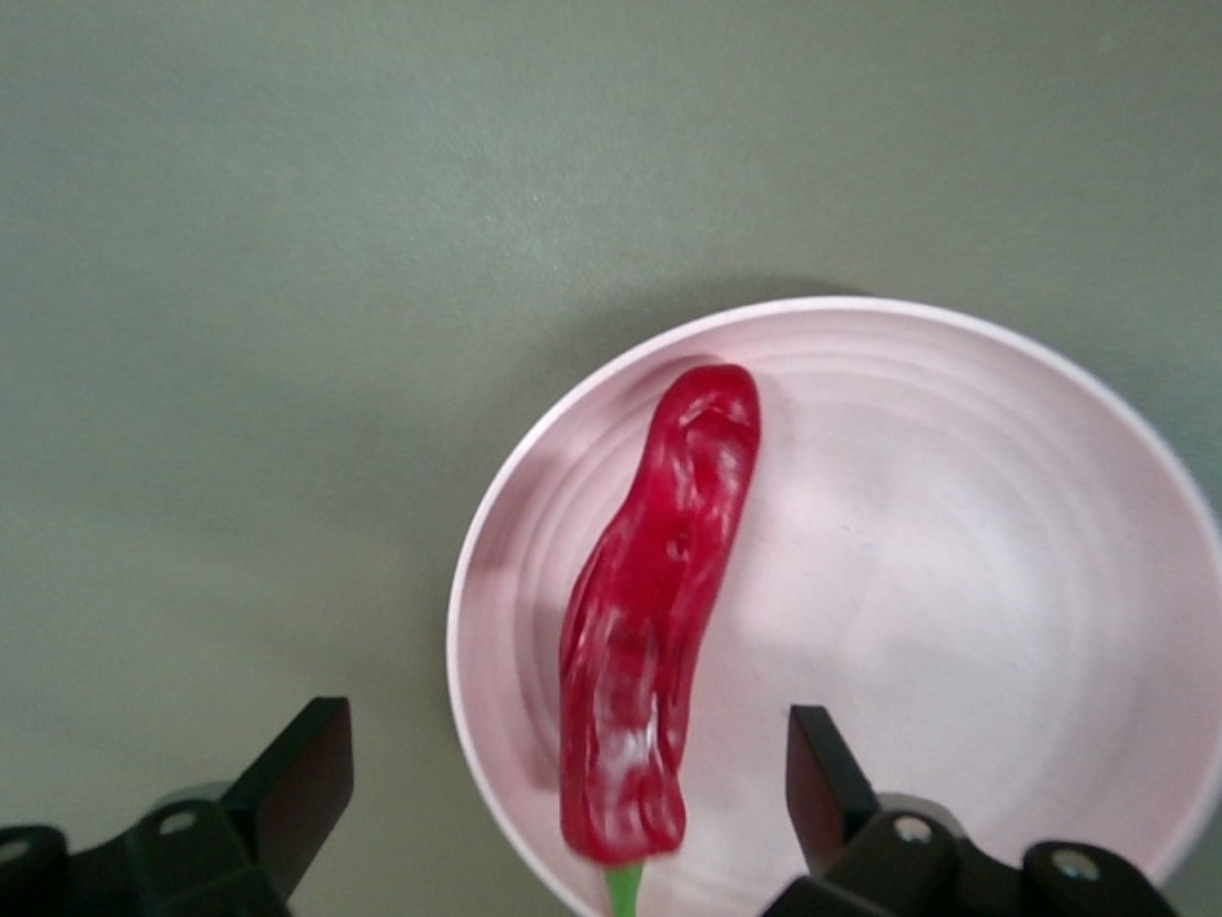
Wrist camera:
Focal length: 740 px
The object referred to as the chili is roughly 127 millimetres long.
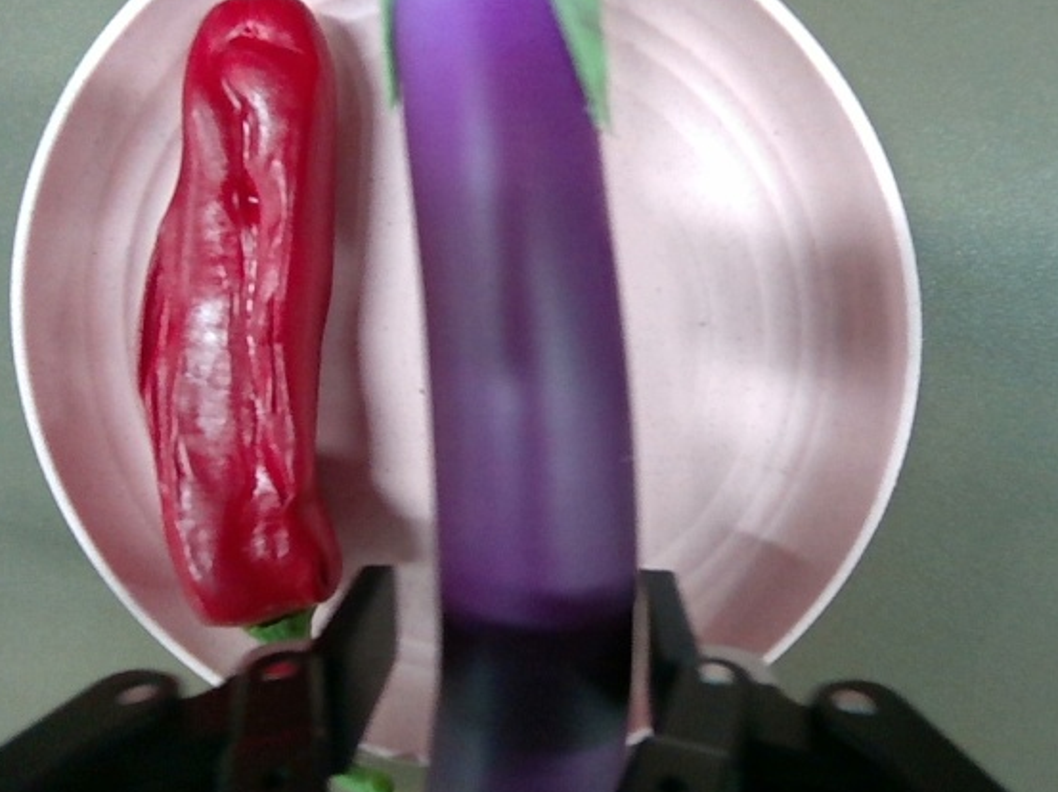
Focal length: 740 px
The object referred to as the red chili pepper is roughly 132 millimetres long.
